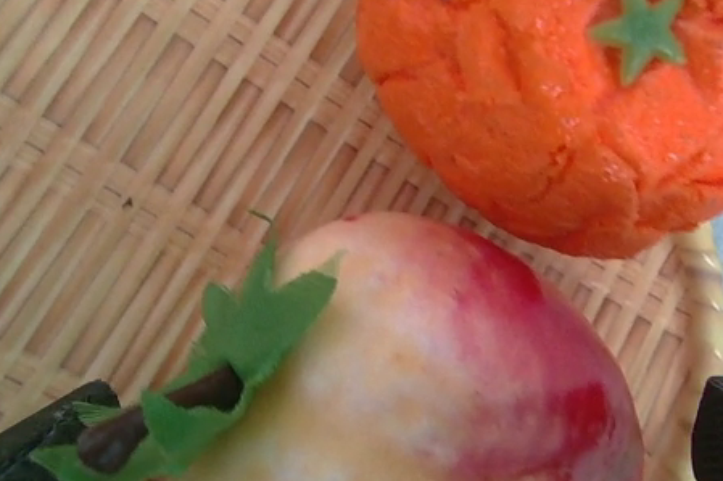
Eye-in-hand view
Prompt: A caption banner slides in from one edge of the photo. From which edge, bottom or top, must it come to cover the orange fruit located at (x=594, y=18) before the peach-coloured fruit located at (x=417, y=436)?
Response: top

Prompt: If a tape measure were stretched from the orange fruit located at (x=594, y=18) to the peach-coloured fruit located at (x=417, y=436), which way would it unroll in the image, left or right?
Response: left

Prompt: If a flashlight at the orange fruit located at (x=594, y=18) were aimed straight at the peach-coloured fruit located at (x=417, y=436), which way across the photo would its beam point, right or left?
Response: left

